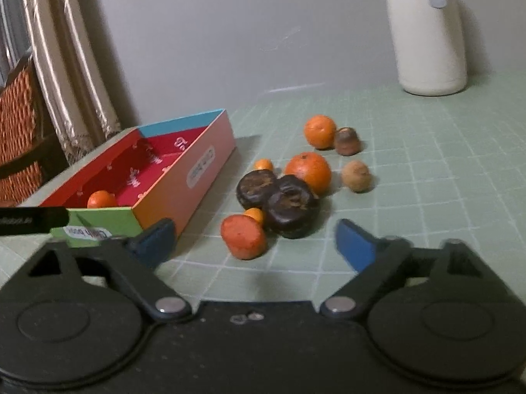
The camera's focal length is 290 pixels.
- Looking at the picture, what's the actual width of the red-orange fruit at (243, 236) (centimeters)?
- 3.1 cm.
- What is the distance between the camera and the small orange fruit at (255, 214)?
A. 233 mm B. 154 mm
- A
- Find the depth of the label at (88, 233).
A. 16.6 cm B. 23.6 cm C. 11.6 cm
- B
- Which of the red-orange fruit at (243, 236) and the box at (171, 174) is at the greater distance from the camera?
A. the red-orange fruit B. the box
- B
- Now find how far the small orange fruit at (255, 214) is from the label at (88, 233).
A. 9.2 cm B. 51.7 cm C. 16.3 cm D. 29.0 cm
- C
